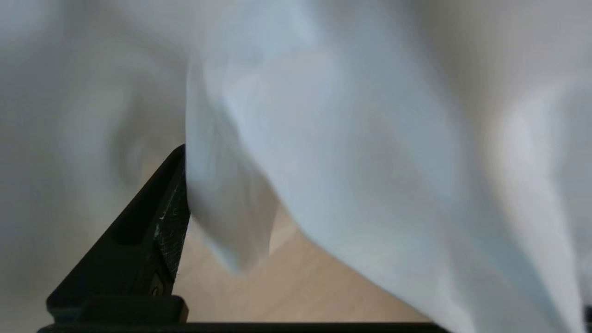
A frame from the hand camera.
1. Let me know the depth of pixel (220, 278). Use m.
I'd estimate 0.690 m.
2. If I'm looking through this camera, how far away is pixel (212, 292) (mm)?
Looks like 685 mm.
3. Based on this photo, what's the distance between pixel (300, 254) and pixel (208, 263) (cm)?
22.2 cm
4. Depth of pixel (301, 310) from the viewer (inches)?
I'd estimate 30.1 in.
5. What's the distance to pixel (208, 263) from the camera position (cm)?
It's 67.6 cm away.
